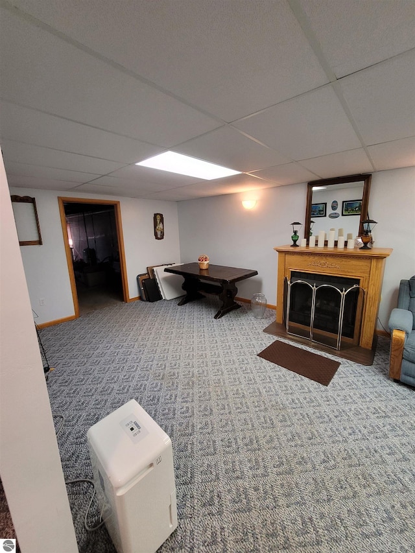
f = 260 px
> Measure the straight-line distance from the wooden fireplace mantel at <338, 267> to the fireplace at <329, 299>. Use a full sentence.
The segment joining the wooden fireplace mantel at <338, 267> and the fireplace at <329, 299> has a length of 40 cm.
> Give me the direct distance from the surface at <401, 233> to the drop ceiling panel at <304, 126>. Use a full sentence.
Taking depth into account, the surface at <401, 233> and the drop ceiling panel at <304, 126> are 183 cm apart.
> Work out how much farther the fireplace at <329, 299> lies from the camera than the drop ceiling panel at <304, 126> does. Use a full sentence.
The fireplace at <329, 299> sits deeper in the scene than the drop ceiling panel at <304, 126>, by 124 cm.
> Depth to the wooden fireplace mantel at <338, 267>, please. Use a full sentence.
The camera depth at the wooden fireplace mantel at <338, 267> is 274 cm.
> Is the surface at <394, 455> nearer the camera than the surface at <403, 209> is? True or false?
true
